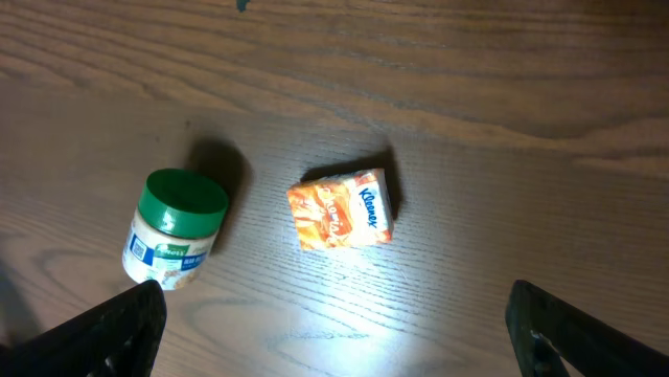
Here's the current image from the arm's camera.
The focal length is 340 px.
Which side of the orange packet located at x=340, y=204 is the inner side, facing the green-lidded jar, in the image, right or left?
Left

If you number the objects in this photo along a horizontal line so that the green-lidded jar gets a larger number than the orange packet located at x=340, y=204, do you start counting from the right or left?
Right

